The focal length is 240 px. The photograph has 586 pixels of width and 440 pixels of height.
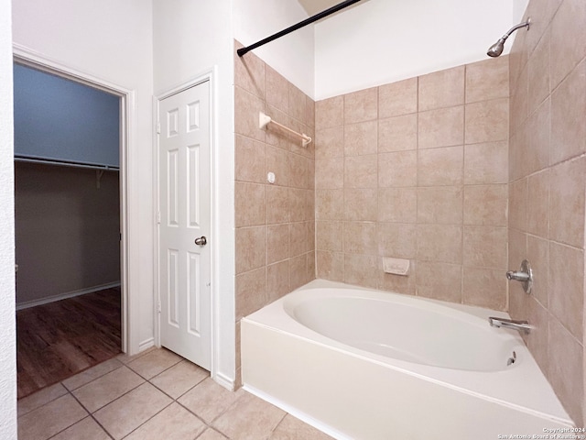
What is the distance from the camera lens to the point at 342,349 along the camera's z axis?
114cm

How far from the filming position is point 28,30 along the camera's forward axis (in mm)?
1283

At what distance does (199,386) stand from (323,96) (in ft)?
7.83

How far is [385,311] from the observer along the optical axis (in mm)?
1711

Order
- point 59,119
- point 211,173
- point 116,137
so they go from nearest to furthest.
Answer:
point 211,173 < point 59,119 < point 116,137

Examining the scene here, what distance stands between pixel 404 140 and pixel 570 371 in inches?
58.0

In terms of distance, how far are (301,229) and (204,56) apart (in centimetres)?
138

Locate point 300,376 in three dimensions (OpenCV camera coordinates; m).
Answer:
(0.04, 0.83, 1.26)

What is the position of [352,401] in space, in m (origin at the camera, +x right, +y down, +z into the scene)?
(0.28, 0.86, 1.11)

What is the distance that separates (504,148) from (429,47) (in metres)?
0.87

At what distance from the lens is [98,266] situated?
3.10 meters

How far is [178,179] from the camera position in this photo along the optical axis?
1696 mm

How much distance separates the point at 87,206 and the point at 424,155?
379 cm

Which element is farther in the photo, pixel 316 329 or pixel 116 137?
pixel 116 137

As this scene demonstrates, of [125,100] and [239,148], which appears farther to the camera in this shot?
[125,100]

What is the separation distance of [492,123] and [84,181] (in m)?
4.15

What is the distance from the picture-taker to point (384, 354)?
5.51ft

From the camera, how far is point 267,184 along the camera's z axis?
163cm

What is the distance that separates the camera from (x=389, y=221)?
184 cm

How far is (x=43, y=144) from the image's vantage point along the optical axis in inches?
98.2

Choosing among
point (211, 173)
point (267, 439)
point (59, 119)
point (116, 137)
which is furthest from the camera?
point (116, 137)

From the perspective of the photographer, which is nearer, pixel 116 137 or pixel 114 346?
pixel 114 346

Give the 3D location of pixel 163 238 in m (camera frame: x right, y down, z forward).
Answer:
(-1.00, 0.14, 1.81)
